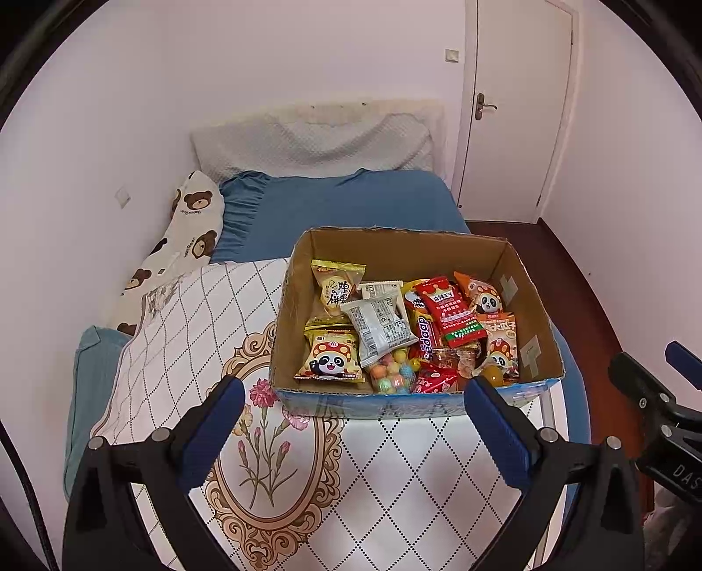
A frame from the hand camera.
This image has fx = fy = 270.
Operator: i need the depth for point 447,128
(a) 1.202m (b) 0.785m
Robot: (a)
Operator: Seen from the camera, which is farther off, point 412,271 or point 449,158?
(a) point 412,271 (b) point 449,158
Robot: (b)
Operator: I want to know how far point 277,496 is from the camera.
(a) 0.235m (b) 0.167m
Robot: (a)
Operator: Does point 431,427 lie beyond 0.5m of the camera?
(a) No (b) Yes
Robot: (a)
Operator: Which is further off, point 288,444 or point 485,104?
(a) point 288,444 (b) point 485,104
Robot: (b)
